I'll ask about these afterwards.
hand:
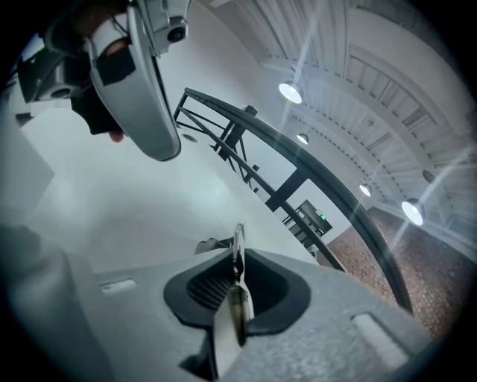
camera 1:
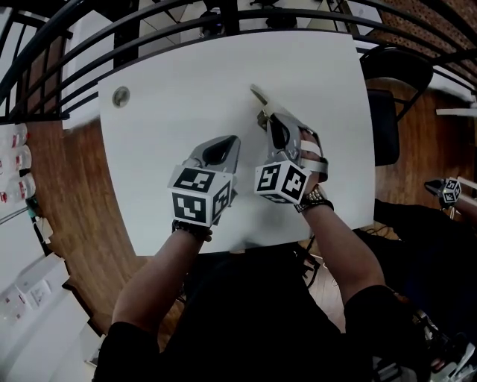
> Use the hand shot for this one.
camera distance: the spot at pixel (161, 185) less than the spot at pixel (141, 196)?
No.
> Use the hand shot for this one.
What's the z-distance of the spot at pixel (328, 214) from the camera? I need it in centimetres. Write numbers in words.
Four hundred sixty-six centimetres.
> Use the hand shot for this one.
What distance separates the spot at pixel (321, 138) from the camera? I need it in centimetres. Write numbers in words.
Four hundred thirty-seven centimetres.
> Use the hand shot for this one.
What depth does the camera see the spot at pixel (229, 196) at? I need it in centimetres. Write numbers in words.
Thirty-two centimetres.
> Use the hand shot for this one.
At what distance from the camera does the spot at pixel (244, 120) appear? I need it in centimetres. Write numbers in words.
Fifty centimetres.
